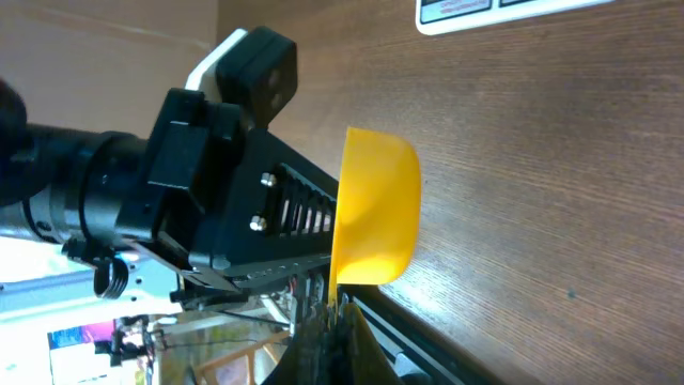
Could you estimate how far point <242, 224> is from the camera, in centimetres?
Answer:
14.4 centimetres
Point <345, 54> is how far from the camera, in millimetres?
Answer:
413 millimetres
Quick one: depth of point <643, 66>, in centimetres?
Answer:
18.3 centimetres
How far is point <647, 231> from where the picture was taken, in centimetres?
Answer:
18.4 centimetres
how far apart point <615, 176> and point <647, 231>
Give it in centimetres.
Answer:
3.3 centimetres
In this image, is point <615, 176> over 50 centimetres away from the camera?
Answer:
No
